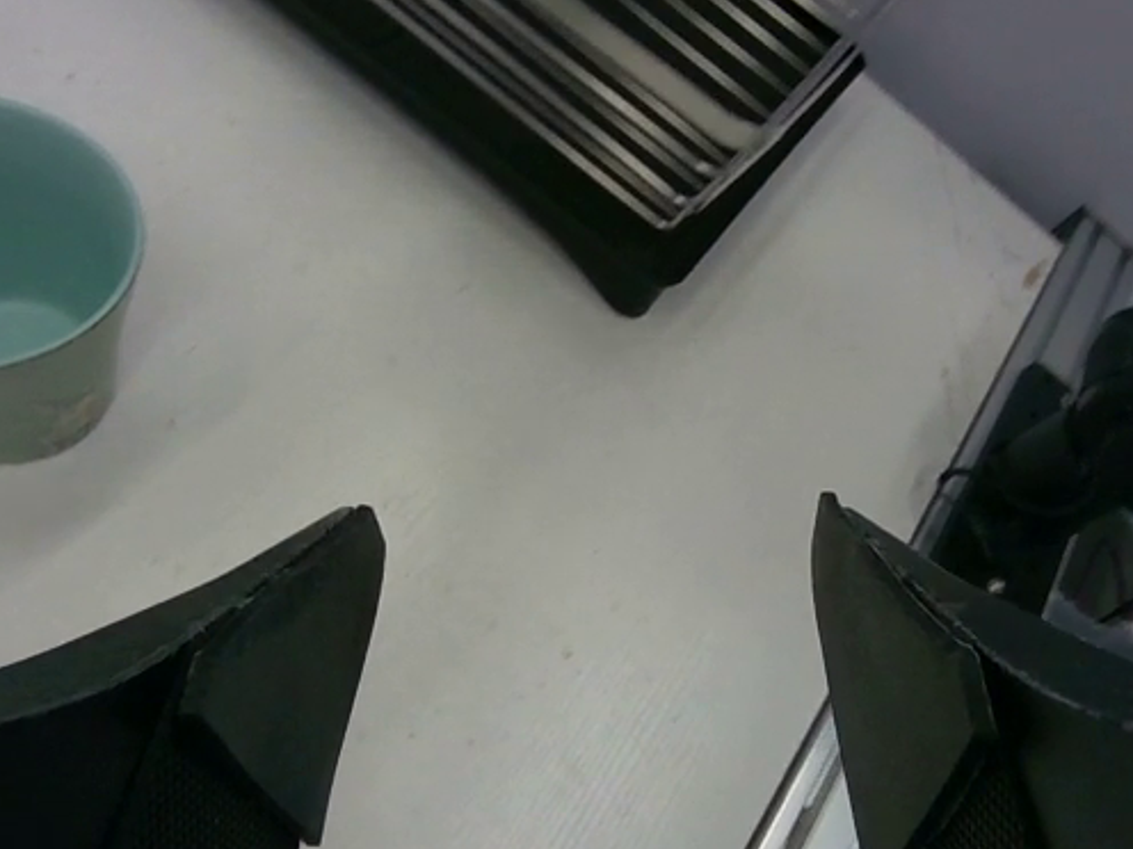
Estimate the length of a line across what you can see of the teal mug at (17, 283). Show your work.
Actual size ≈ 13.1 cm
Edges: (17, 106), (17, 462)
Size in pixels = 462 − 106 = 356 px
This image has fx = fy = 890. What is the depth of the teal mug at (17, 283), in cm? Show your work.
Depth = focal length × actual size / size in pixels = 890 × 13.1 / 356 = 32.8 cm
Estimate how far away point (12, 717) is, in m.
0.064
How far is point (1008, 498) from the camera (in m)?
0.507
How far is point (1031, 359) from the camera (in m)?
0.610
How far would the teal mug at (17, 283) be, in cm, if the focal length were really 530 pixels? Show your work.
Depth = focal length × actual size / size in pixels = 530 × 13.1 / 356 = 19.5 cm
